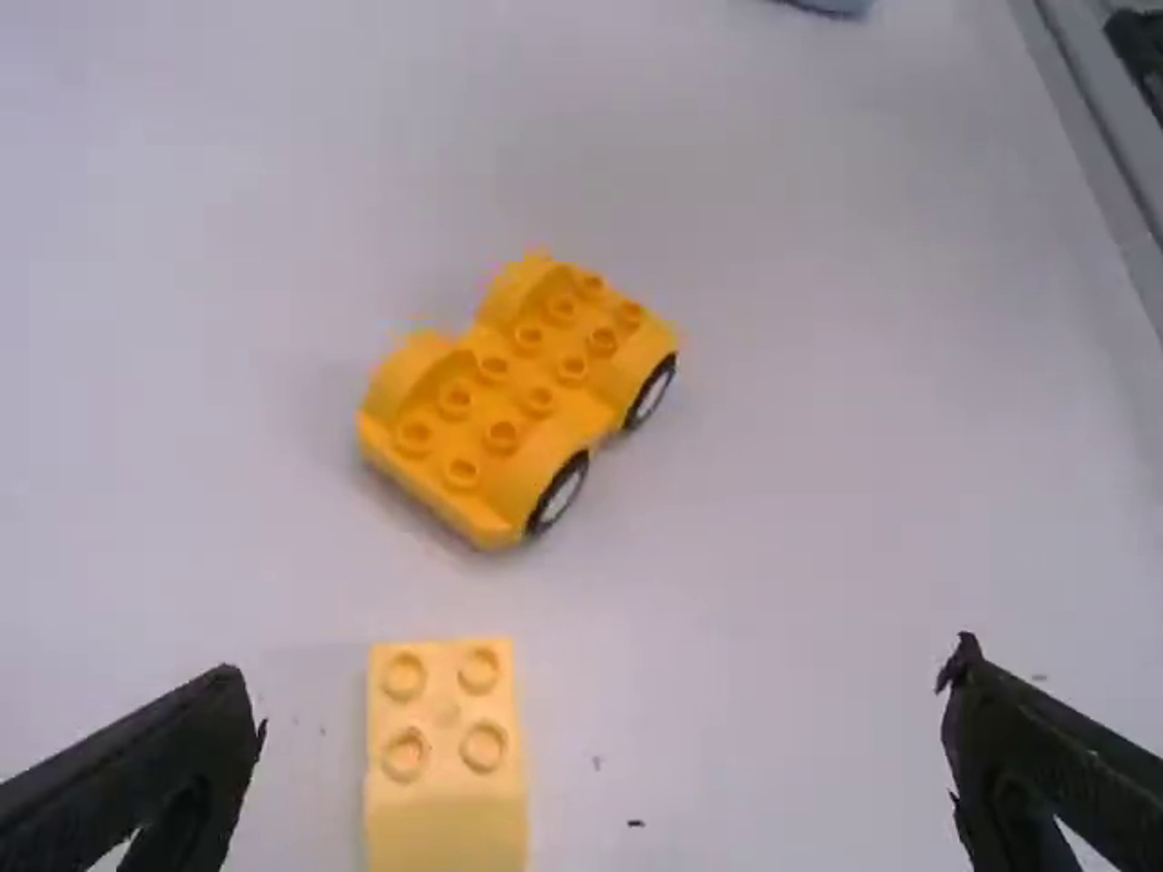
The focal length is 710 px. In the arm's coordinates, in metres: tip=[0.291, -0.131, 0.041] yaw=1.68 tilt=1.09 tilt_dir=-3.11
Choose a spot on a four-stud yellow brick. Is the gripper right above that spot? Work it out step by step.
Four-stud yellow brick: at (446, 753)
Going straight down, the gripper lands at: (547, 805)
Offset right in the image ≈ -0.023 m
Offset up in the image ≈ 0.007 m
Image right, in the arm's axes = (cos(yaw), sin(yaw)) = (cos(1.68), sin(1.68)) = (-0.109, 0.994)
Image up, in the arm's axes = (-sin(yaw), cos(yaw)) = (-0.994, -0.109)
Move = offset right × image right + offset up × image up = -0.023 × (-0.109, 0.994) + 0.007 × (-0.994, -0.109) = (-0.004, -0.024) m
Goal = tip + move = (0.291, -0.131) + (-0.004, -0.024) = (0.287, -0.155) m
Length of the move = √((-0.004)² + (-0.024)²) = 0.024 m
Lined up (within 0.02 m)? 0.024 ≥ 0.02, so no
